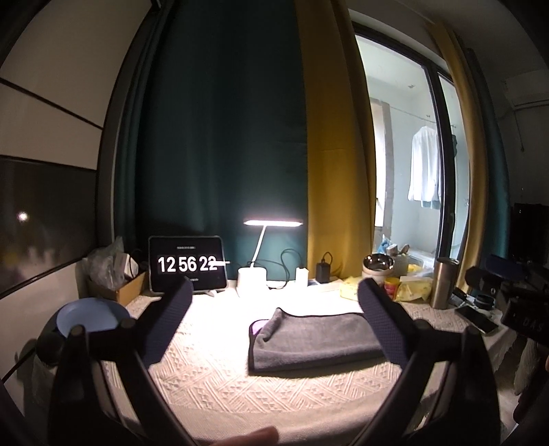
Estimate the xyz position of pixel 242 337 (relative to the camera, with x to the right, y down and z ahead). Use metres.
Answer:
(-0.067, 0.260, 0.414)

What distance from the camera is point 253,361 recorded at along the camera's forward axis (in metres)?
0.325

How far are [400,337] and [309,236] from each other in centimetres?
69.6

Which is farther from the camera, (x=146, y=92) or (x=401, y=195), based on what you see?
(x=401, y=195)

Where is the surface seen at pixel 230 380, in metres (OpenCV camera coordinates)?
(-0.072, 0.273, 0.279)

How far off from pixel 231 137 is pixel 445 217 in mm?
1272

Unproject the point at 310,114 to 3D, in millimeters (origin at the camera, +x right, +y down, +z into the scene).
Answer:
(136, -384, 678)

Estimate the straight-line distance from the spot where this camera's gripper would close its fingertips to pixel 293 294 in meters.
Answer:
0.576

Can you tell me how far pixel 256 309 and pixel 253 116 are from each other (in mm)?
603

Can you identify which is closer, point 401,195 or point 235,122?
point 235,122

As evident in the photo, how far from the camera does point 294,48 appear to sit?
617 mm

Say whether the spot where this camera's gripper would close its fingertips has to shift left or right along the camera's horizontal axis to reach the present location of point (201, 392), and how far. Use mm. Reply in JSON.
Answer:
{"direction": "left", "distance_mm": 114}

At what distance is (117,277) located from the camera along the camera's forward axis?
42.1 centimetres

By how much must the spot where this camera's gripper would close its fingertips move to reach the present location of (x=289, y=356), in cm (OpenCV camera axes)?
(3.1, 21.4, 19.6)

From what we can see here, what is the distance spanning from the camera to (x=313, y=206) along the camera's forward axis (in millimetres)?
735

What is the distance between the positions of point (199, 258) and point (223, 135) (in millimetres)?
416

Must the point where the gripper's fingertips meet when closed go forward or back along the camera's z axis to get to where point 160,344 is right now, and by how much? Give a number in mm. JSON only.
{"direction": "back", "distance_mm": 63}

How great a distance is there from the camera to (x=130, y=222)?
61.0 cm

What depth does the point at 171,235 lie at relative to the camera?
2.181 ft

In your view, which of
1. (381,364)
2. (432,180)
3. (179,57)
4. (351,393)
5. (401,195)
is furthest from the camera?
(401,195)

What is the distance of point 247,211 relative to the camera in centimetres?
69.5

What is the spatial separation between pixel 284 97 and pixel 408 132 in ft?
7.747

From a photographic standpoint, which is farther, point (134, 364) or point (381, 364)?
point (381, 364)

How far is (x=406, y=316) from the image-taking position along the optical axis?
2.79 inches

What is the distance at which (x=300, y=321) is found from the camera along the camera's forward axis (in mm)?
481

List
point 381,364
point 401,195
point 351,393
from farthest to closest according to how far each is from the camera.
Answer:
point 401,195 → point 381,364 → point 351,393

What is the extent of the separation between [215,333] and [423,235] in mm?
2750
